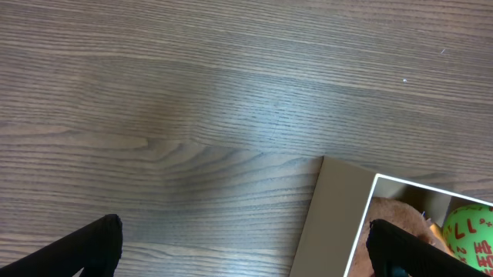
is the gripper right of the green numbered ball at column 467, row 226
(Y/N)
N

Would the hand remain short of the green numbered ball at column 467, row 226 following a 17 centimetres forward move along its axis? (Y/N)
N

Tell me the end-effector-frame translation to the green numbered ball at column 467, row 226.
right: 20.2 centimetres, down: 9.9 centimetres, forward: 9.8 centimetres

